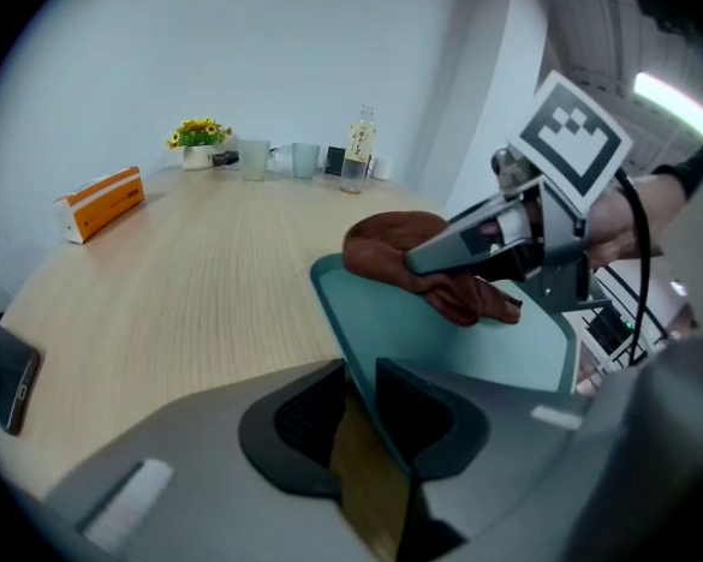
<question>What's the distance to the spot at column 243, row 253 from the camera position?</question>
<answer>Its depth is about 0.179 m.</answer>
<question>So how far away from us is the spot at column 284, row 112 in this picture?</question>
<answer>Its depth is about 0.541 m.</answer>
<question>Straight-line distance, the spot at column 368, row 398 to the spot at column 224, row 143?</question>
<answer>That's roughly 0.861 m.</answer>
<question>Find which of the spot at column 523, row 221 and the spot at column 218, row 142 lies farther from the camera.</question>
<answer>The spot at column 218, row 142 lies farther out.</answer>
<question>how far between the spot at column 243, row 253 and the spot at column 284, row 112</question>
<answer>Close to 0.760 m.</answer>
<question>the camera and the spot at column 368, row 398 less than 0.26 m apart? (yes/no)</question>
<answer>yes</answer>
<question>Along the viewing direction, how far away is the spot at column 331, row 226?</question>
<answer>That's 0.268 m.</answer>
